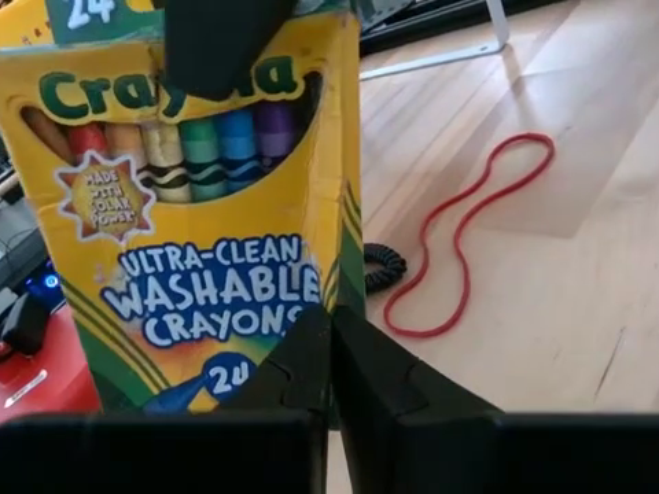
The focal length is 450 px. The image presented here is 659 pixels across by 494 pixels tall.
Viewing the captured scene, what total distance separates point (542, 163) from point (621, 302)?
0.336ft

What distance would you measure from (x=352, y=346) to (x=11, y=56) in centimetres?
9.4

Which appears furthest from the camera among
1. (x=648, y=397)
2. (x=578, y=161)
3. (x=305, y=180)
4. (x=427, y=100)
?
(x=427, y=100)

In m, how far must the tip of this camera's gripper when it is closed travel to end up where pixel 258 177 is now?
0.041

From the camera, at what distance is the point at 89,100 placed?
96mm

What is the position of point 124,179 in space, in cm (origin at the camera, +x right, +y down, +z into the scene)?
(-4.9, -1.6, 10.3)

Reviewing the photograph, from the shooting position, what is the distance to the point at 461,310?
0.650 ft

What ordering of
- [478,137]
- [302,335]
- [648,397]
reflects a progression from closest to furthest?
[302,335] → [648,397] → [478,137]

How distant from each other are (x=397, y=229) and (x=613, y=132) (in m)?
0.119

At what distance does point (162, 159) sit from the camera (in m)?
0.103

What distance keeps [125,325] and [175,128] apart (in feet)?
0.177

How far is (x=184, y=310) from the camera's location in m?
0.114

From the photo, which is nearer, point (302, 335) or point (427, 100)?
point (302, 335)

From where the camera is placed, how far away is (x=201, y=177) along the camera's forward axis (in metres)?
0.105

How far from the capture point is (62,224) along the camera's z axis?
0.104 metres

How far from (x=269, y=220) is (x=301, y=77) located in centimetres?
3.4

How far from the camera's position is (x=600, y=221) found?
200 millimetres

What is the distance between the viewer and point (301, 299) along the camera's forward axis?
114 millimetres

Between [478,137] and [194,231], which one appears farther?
[478,137]

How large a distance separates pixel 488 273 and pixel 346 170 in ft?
0.414

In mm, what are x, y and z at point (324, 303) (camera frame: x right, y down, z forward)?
(-1, 15, 114)

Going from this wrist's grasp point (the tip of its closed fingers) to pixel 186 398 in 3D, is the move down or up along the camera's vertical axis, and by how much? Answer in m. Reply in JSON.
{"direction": "down", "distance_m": 0.022}

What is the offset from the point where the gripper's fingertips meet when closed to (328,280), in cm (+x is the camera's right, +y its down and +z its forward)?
(0.0, -1.2, 0.3)

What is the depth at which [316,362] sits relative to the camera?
7.5 centimetres

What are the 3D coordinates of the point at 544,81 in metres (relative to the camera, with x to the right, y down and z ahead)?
(0.144, -0.112, 0.313)

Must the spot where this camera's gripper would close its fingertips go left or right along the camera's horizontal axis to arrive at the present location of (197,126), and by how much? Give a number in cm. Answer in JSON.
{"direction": "left", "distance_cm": 3.1}

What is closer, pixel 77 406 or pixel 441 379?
pixel 441 379
